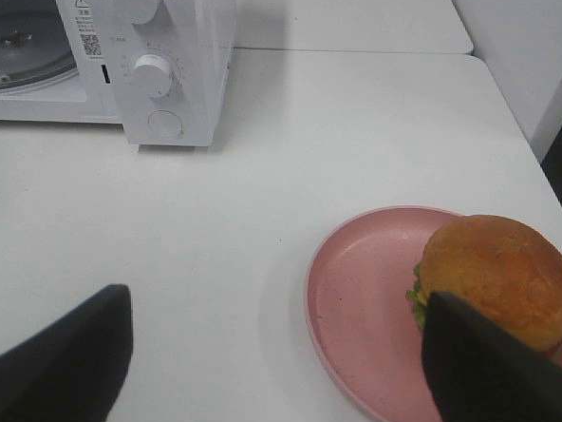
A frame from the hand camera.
1. Between point 46,155 and the burger at 496,271, which is at greater depth?
point 46,155
2. quick q: point 439,362 farther from cam than point 140,411? Yes or no?
no
3. Distance, point 40,170 to the burger at 496,271 (m)? Round it.
0.45 meters
4. Depth of point 123,260 from the viewer (m)? Round it.
0.43 meters
5. If you measured straight from point 140,411 to point 81,421 with a ruler, what would you get (m)? Round it.
0.28 meters
6. How far away from the viewer does point 81,421 sit (m)? Round it.
0.09 meters
7. Tell me how far into the scene point 40,170 sits, measured from the camera. Answer in m. Round it.
0.51 meters
